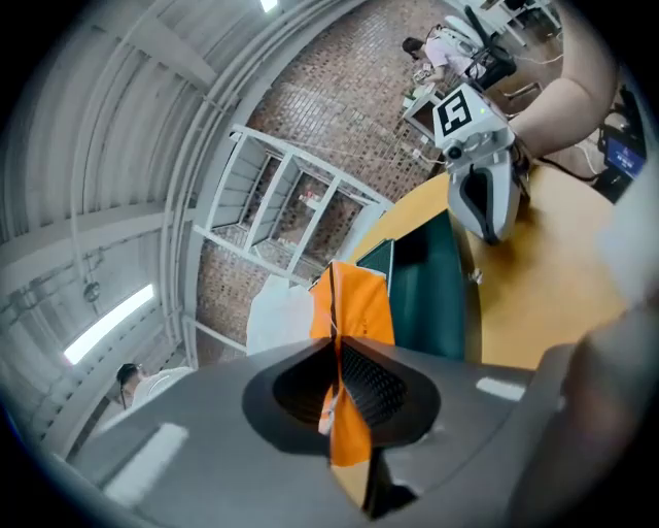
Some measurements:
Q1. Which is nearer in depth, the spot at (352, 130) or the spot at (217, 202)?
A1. the spot at (217, 202)

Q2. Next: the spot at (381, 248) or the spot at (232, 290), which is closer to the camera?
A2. the spot at (381, 248)

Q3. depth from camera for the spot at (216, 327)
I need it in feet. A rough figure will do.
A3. 7 feet

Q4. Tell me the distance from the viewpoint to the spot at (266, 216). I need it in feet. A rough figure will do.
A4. 4 feet

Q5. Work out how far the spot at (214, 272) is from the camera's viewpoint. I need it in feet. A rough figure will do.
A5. 6 feet

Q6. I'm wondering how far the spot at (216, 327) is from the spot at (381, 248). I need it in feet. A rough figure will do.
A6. 10 feet

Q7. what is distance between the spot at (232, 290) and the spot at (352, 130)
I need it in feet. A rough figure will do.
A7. 8 feet

